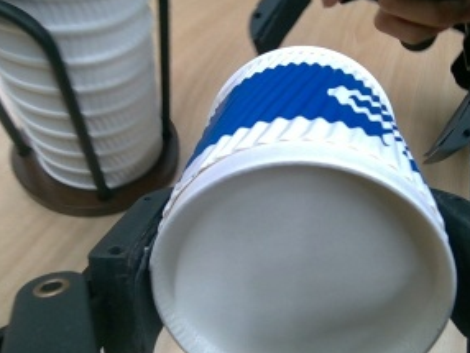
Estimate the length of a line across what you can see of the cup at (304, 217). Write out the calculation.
Real span ≈ 4.9 cm
Edges: (163, 217), (439, 217)
Apparent span = 439 - 163 = 276 px
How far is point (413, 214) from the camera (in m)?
0.06
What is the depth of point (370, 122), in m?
0.07
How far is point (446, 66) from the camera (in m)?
0.41
